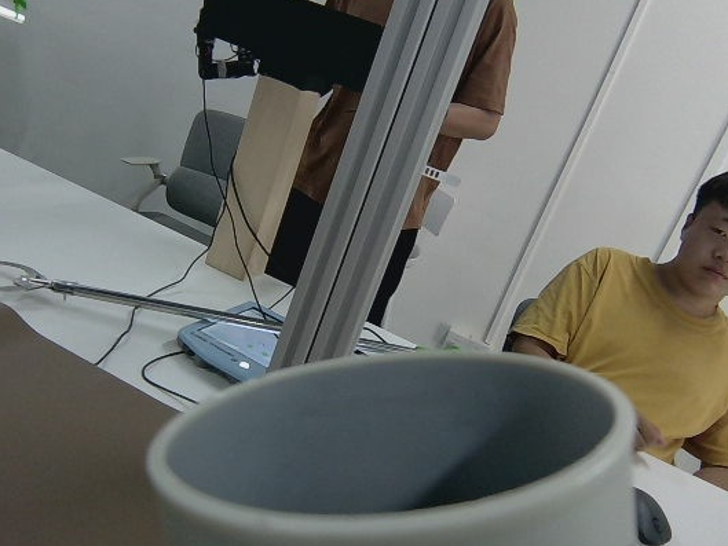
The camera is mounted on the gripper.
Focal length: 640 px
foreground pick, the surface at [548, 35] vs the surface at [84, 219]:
surface at [84, 219]
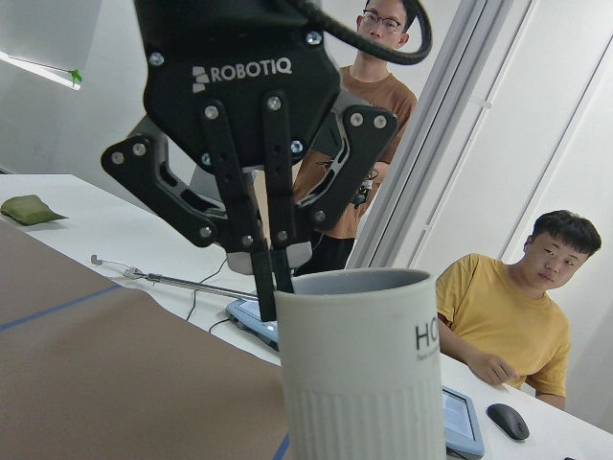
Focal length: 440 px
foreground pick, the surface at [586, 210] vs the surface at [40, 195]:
surface at [40, 195]
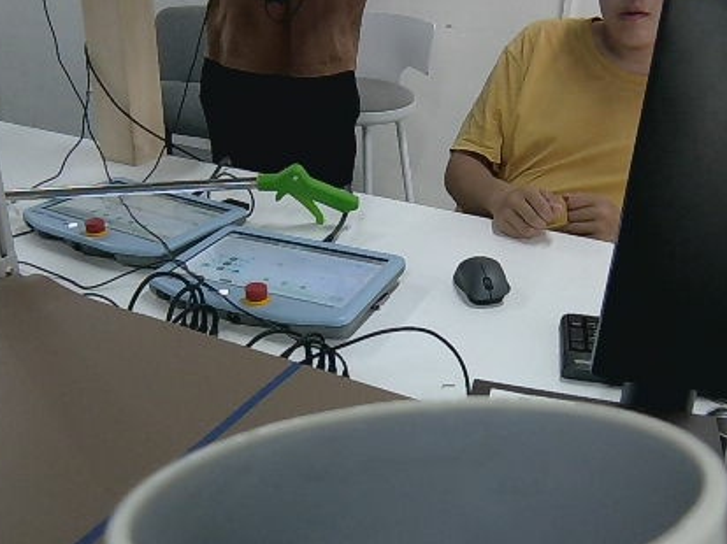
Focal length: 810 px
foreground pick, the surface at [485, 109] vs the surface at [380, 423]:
surface at [380, 423]
